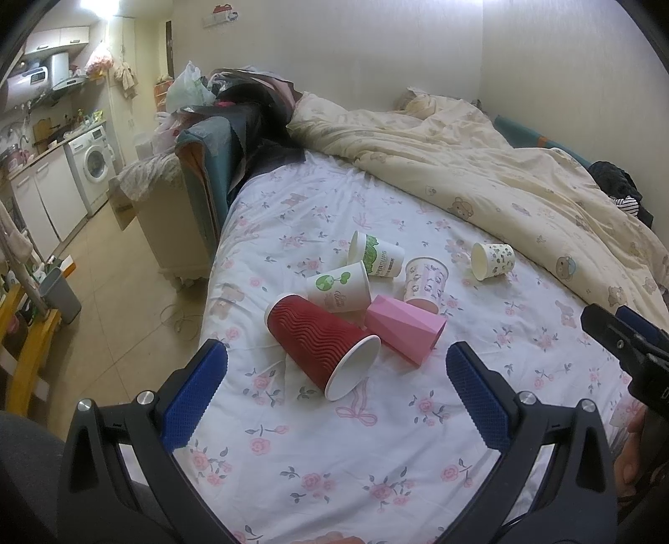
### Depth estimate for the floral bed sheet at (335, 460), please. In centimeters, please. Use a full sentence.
The floral bed sheet at (335, 460) sits 20.8 cm from the camera.

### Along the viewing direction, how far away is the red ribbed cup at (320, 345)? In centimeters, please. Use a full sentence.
The z-distance from the camera to the red ribbed cup at (320, 345) is 24.7 cm.

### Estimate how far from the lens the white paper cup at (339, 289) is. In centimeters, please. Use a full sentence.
The distance from the camera to the white paper cup at (339, 289) is 33.0 cm.

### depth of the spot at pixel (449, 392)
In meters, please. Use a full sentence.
From where the picture was taken, the spot at pixel (449, 392) is about 0.275 m away.

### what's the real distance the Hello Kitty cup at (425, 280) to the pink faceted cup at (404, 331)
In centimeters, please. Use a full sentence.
The distance from the Hello Kitty cup at (425, 280) to the pink faceted cup at (404, 331) is 8.8 cm.

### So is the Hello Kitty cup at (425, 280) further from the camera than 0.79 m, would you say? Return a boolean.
False

